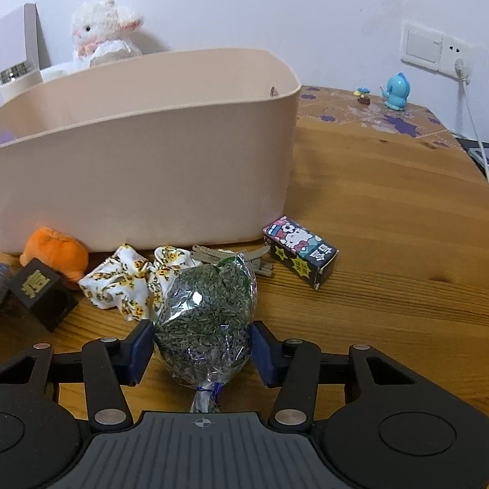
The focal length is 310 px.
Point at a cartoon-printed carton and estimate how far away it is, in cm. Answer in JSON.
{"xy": [300, 250], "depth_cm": 19.5}
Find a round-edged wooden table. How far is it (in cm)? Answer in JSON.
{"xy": [389, 223], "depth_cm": 23.6}
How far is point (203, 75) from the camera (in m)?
0.294
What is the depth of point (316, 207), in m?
0.258
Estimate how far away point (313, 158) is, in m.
0.316
